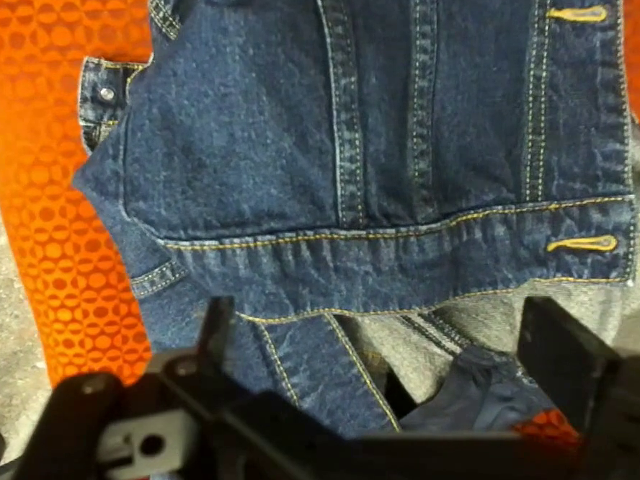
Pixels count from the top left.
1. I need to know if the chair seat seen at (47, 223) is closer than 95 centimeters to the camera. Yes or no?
Yes
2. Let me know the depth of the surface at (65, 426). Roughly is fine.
9 centimeters
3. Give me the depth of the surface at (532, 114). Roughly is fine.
25 centimeters
